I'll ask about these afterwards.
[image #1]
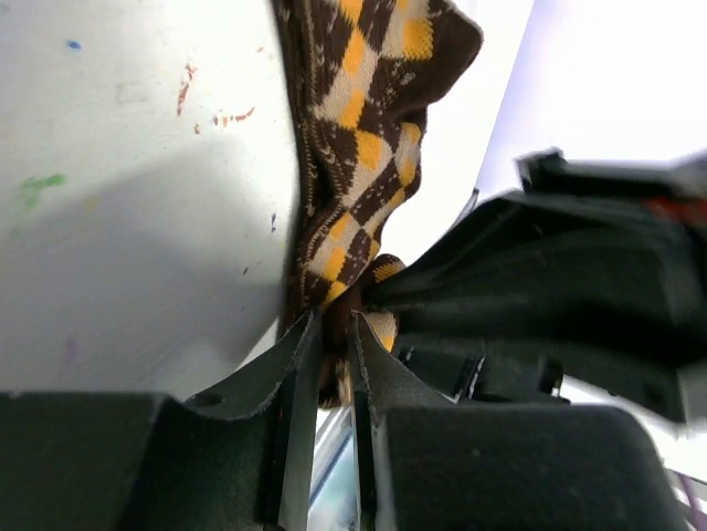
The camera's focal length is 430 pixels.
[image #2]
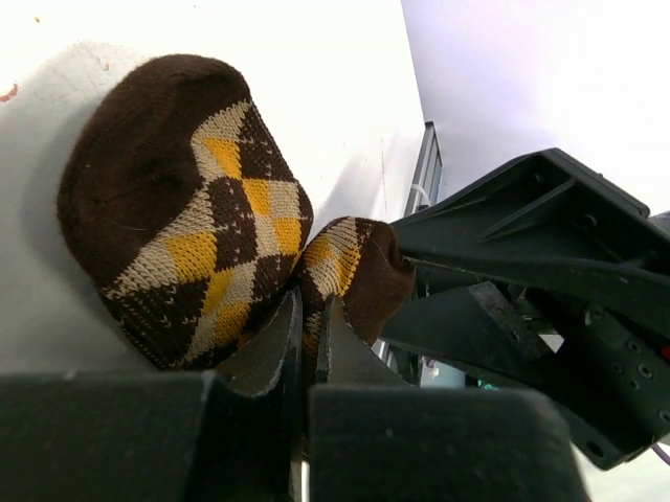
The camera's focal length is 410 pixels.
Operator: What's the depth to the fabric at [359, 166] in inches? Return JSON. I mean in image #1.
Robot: {"answer_in": 5.3}
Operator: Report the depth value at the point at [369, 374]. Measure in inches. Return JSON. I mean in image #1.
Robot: {"answer_in": 3.5}
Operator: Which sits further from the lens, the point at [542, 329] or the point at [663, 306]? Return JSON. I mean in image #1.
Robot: {"answer": "point at [542, 329]"}
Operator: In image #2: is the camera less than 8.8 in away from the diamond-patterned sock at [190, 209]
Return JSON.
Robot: {"answer": true}
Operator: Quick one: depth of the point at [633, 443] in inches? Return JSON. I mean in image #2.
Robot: {"answer_in": 6.5}
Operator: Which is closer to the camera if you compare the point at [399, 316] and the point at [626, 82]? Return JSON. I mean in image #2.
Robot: {"answer": "point at [399, 316]"}
